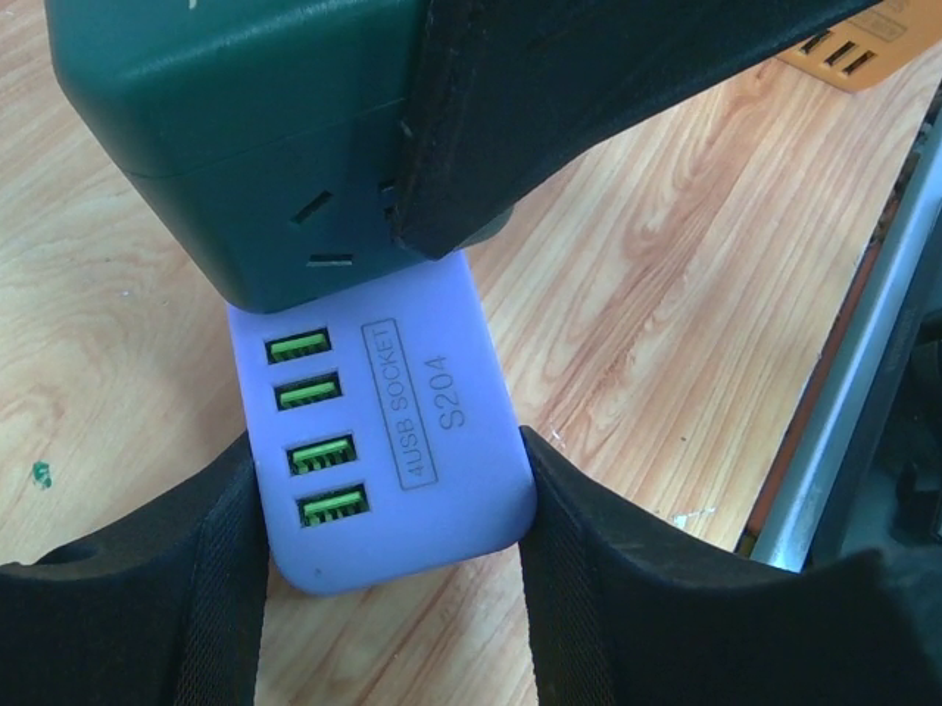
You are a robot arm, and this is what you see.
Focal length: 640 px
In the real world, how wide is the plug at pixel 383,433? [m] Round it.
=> 0.05 metres
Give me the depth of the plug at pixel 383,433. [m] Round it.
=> 0.11 metres
